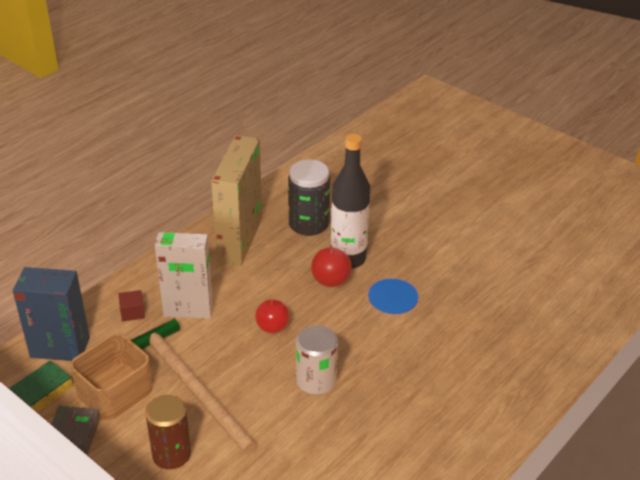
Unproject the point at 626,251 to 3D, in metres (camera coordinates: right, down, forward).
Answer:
(0.656, 0.025, 2.055)

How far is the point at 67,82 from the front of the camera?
3.82 meters

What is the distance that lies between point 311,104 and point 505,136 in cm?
144.9

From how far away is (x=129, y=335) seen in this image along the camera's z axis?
6.047 feet

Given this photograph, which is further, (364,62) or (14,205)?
(364,62)

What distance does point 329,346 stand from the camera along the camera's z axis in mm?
1678

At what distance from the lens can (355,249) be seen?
1.97 meters

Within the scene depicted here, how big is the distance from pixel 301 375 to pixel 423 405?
0.23 metres

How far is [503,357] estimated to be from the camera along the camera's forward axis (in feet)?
5.95

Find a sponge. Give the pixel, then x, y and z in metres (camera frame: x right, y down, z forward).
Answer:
(42, 386), at (-0.492, 0.260, 1.704)

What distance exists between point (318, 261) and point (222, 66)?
219.0cm

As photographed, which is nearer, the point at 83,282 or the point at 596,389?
the point at 596,389

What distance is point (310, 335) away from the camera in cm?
169.7

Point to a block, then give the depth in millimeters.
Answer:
(131, 305), 1852 millimeters

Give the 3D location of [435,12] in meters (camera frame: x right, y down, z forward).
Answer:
(0.521, -1.026, 4.329)

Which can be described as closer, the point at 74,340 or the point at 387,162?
the point at 74,340

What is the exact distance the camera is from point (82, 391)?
1688 mm

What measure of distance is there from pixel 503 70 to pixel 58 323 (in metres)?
2.67

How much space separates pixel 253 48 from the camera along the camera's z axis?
159.54 inches
